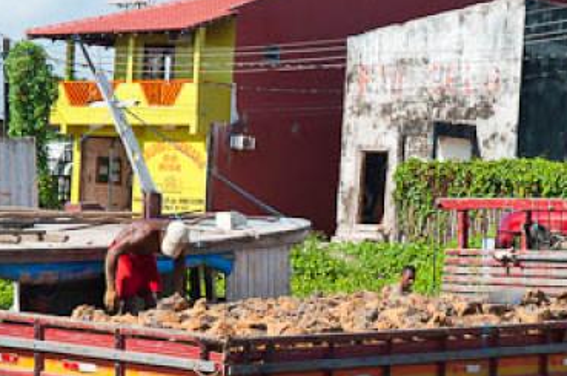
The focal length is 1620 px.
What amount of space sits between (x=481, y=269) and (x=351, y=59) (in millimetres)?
25220

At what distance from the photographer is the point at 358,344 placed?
10.4 meters

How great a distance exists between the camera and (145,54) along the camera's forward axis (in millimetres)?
42689

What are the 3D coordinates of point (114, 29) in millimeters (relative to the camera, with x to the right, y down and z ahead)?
(-4339, -4064, 42116)

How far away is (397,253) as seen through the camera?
32406 mm

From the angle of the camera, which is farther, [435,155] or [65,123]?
[65,123]

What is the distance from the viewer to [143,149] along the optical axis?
4257 cm

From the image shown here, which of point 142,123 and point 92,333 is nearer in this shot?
point 92,333

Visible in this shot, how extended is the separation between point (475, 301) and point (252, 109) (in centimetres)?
2905

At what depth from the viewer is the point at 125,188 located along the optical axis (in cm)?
4460

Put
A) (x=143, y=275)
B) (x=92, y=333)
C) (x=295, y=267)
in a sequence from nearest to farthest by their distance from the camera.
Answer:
(x=92, y=333) < (x=143, y=275) < (x=295, y=267)

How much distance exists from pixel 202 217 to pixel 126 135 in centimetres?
2095

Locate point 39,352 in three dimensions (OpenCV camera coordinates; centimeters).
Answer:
(-162, 109, 1083)

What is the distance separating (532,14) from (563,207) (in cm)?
2105

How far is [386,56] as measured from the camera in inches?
1490

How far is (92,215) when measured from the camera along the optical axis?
1762 cm

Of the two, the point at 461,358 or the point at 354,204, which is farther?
the point at 354,204

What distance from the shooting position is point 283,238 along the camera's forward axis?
16.0 metres

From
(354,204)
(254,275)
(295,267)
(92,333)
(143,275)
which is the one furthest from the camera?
(354,204)

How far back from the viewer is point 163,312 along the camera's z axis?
1115cm

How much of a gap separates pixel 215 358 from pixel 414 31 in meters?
28.2

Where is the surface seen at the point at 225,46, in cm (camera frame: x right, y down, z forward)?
(-145, -353, 4081)

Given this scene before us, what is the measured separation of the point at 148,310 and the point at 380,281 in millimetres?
19612
